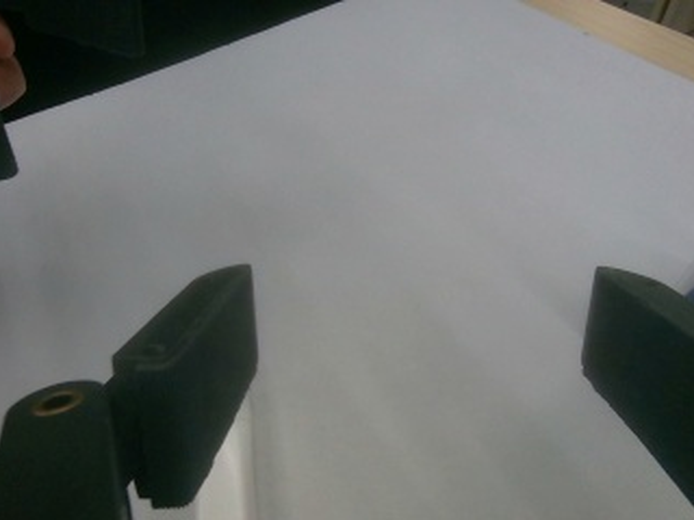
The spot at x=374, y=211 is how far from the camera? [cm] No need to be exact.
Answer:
29 centimetres.
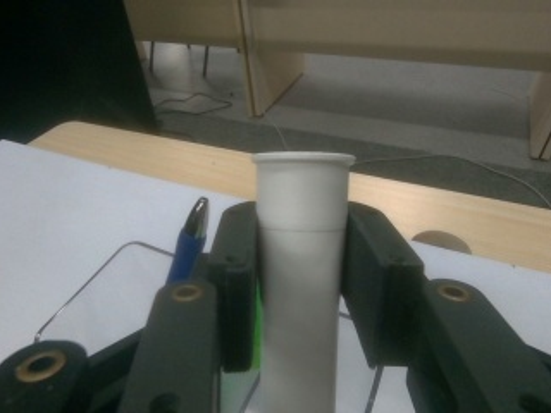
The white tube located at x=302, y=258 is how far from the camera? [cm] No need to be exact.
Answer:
8 centimetres.
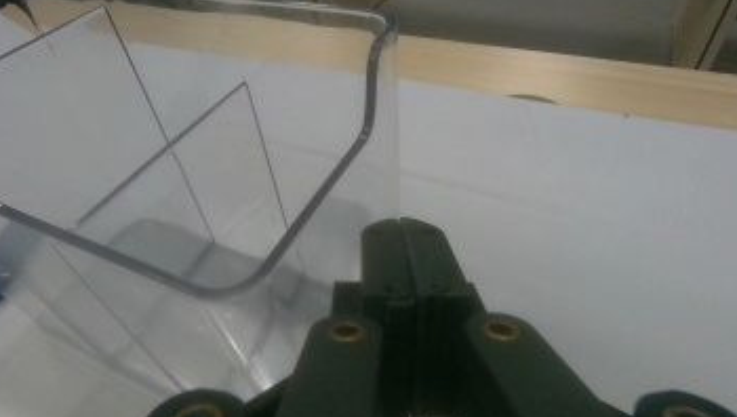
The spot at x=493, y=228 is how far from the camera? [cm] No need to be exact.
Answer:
19 centimetres.
